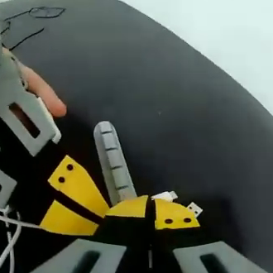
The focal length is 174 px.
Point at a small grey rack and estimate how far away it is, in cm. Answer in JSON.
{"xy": [113, 160], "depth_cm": 12.8}
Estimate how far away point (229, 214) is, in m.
0.13
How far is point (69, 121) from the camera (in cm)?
15.0
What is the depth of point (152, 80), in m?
0.23
